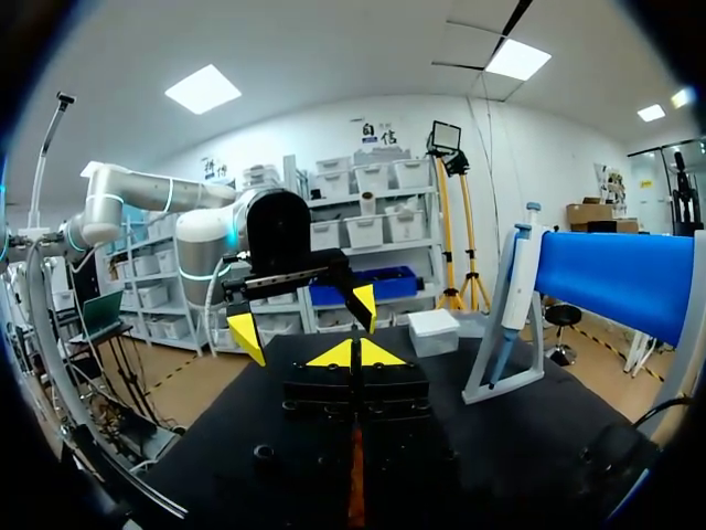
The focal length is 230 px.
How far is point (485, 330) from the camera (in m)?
0.295
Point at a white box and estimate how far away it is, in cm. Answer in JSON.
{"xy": [364, 229], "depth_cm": 172.7}
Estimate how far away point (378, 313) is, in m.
2.092
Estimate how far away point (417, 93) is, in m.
2.134
